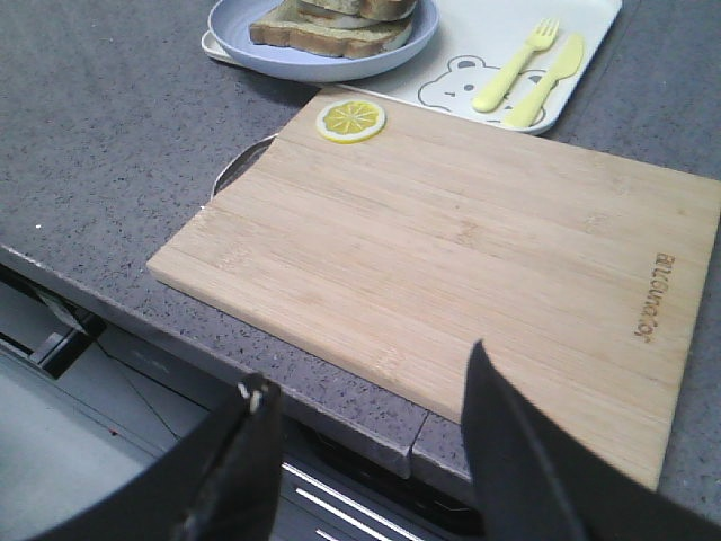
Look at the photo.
**Question:** How far does the cutting board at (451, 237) sit to either side of the jaws, in cm?
**Answer:** 5.9 centimetres right.

**Question:** how far in front of the tool tip is the cutting board, along the approach
Answer in cm.
**Answer:** 25.9 centimetres.

